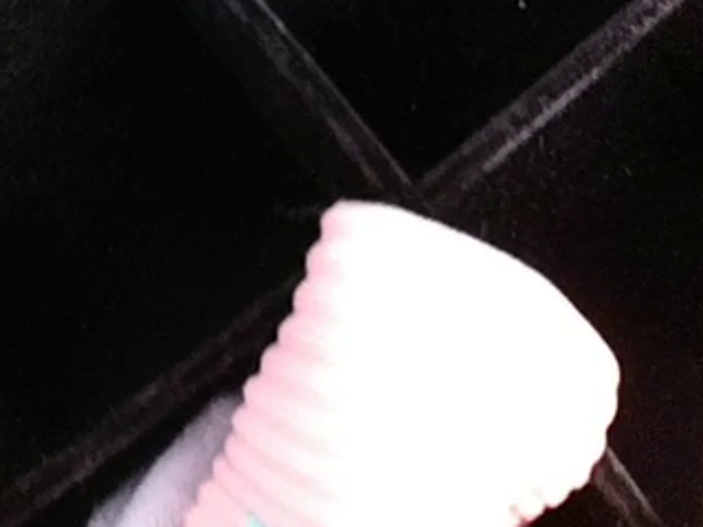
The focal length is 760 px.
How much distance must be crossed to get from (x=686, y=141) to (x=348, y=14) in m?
0.084

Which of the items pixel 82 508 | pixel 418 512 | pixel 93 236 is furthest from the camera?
pixel 93 236

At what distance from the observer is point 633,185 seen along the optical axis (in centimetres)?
16.2

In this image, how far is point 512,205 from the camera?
0.520ft

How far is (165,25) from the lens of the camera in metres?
0.152

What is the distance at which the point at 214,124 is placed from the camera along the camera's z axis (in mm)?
154

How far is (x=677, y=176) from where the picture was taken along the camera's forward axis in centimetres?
16.3

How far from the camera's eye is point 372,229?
0.088m

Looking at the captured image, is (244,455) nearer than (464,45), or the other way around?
(244,455)

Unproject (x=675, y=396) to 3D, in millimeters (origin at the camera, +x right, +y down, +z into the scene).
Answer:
(72, 31, 157)

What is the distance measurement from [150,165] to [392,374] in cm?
8.9

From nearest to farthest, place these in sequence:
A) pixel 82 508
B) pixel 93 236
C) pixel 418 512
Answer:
pixel 418 512 → pixel 82 508 → pixel 93 236

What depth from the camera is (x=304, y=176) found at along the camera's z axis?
15.5 centimetres

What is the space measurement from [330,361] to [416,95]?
0.283ft

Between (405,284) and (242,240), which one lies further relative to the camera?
(242,240)

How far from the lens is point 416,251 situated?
8.6 centimetres

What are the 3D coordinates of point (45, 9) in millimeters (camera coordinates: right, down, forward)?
(-59, -48, 130)

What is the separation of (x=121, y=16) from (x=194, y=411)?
0.089m

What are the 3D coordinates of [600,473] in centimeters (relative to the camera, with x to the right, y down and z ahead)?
(3.7, 3.2, 10.7)

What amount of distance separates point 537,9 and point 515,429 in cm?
10.9

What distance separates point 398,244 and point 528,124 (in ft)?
0.113

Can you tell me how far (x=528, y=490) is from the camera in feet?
0.282

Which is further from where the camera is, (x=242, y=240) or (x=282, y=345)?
(x=242, y=240)
